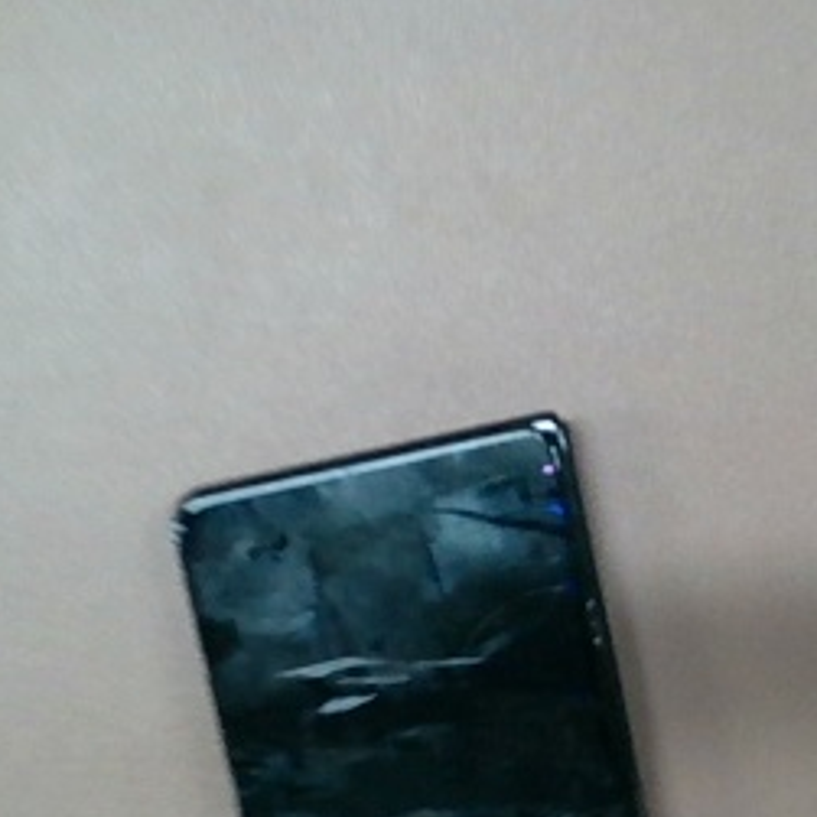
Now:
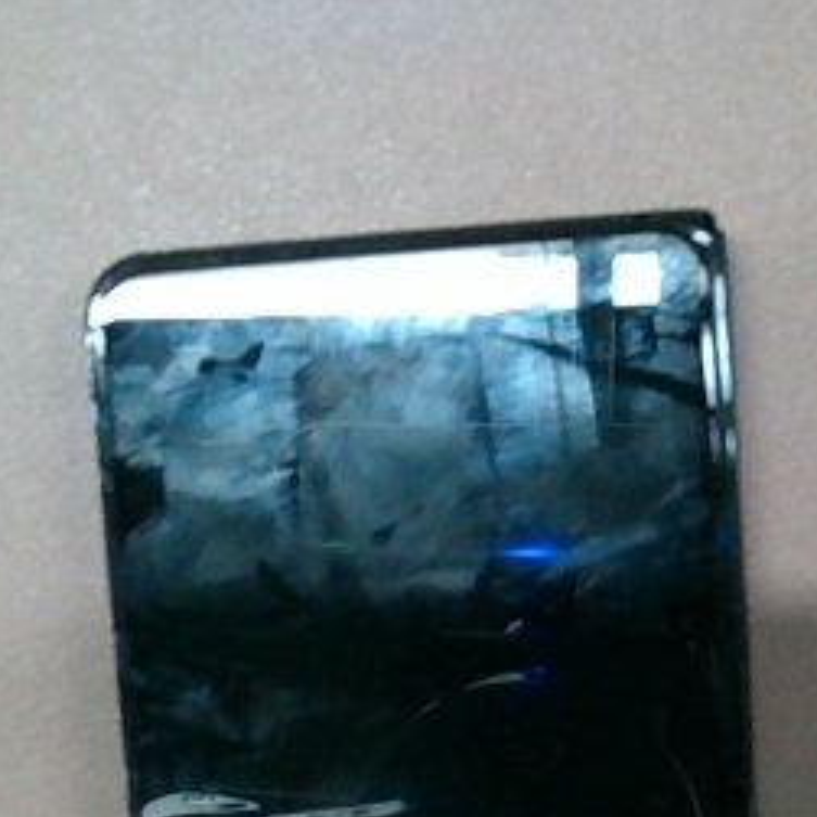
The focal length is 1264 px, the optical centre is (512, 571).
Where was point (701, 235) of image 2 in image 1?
[549, 426]
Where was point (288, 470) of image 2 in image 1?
[313, 611]
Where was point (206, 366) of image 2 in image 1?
[253, 552]
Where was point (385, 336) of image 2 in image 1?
[362, 520]
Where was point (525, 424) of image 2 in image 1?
[457, 563]
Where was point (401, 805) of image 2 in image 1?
[415, 811]
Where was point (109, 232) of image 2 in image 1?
[176, 467]
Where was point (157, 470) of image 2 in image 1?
[231, 621]
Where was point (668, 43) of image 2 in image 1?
[517, 298]
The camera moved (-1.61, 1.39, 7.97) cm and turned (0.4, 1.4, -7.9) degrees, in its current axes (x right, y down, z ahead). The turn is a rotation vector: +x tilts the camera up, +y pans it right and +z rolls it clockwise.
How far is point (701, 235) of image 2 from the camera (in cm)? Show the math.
Same point in image 1: (549, 426)
Lens distortion: small
Corrected for the turn = (549, 426) rotated by (-0.4, -1.4, 7.9) degrees = (537, 439)
Disparity in y = 439 - 235 = 204 px
Pixels from centre = 439 - 571 = -132 px
Depth = (focal length * move down - pixels from centre * move ahead) / disparity = (1264 * 1.39 - (-132) * 7.97) / 204 = (1756.96 - (-1052.04)) / 204 = 2809 / 204 = 13.8 cm
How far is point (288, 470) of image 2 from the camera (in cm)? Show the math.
Same point in image 1: (313, 611)
Lens distortion: small
Corrected for the turn = (313, 611) rotated by (-0.4, -1.4, 7.9) degrees = (277, 590)
Disparity in y = 590 - 470 = 120 px
Pixels from centre = 590 - 571 = 19 px
Depth = (focal length * move down - pixels from centre * move ahead) / disparity = (1264 * 1.39 - 19 * 7.97) / 120 = (1756.96 - 151.43) / 120 = 1605.53 / 120 = 13.4 cm
